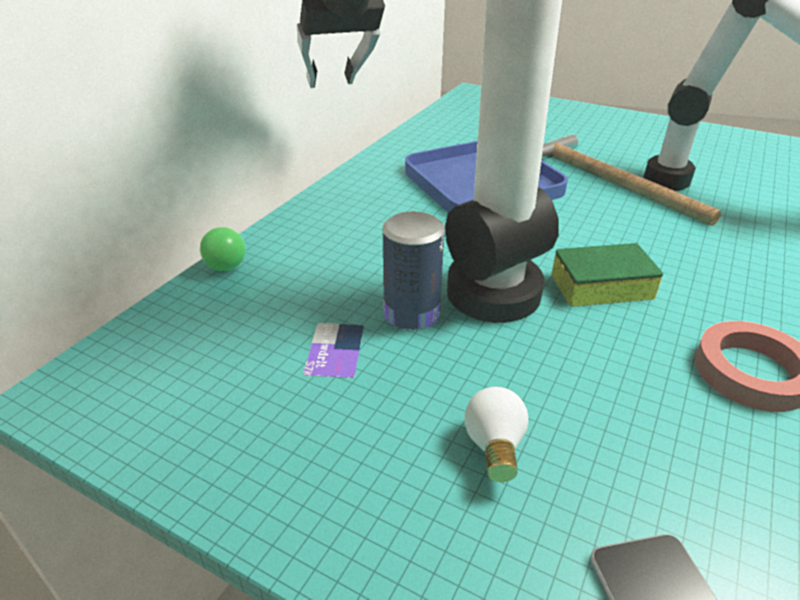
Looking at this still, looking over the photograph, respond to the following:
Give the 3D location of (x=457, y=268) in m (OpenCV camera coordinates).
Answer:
(0.069, -0.038, 0.719)

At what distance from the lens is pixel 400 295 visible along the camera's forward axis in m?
0.648

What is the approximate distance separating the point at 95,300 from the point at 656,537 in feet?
2.189

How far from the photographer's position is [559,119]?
121.6cm

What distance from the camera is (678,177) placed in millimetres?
941

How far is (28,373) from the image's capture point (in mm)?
689

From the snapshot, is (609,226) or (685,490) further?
(609,226)

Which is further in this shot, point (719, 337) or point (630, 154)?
point (630, 154)

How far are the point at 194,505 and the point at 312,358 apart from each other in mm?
196

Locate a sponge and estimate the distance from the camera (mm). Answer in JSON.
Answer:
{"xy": [606, 274], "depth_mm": 700}

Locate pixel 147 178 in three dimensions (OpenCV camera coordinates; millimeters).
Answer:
(-321, -154, 757)

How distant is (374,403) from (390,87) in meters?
0.844

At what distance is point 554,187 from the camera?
36.25 inches

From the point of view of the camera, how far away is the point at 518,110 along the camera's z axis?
565 mm

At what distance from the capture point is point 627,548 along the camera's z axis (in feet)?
1.506

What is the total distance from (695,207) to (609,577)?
61.6cm

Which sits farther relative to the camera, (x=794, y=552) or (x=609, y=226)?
(x=609, y=226)

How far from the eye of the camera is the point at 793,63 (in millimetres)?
3243

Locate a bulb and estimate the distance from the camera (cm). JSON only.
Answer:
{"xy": [497, 429], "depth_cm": 50.6}
